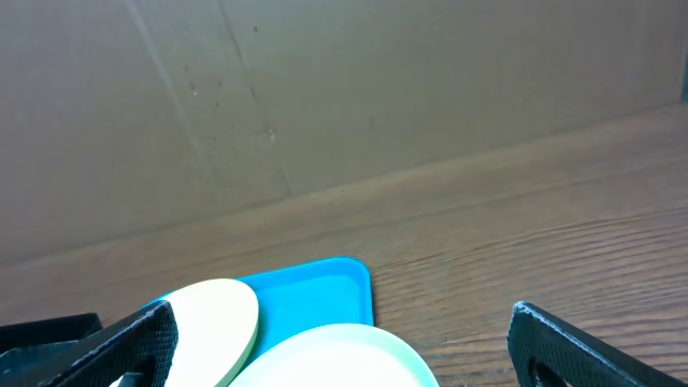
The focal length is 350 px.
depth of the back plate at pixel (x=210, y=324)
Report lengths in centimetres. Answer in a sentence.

From the lens, the back plate at pixel (x=210, y=324) is about 39.0 cm away.

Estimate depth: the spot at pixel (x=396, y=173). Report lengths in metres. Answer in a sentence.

Relative to the camera, the spot at pixel (x=396, y=173) sits at a depth of 0.621 m.

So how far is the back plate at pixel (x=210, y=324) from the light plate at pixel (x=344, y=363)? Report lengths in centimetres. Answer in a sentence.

A straight line from the back plate at pixel (x=210, y=324) to the light plate at pixel (x=344, y=363) would be 18.5 cm long.

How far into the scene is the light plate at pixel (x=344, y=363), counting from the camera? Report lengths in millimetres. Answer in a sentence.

The distance from the camera to the light plate at pixel (x=344, y=363) is 283 mm.

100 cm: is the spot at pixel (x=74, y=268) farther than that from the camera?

No

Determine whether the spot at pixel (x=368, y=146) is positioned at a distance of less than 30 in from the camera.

Yes

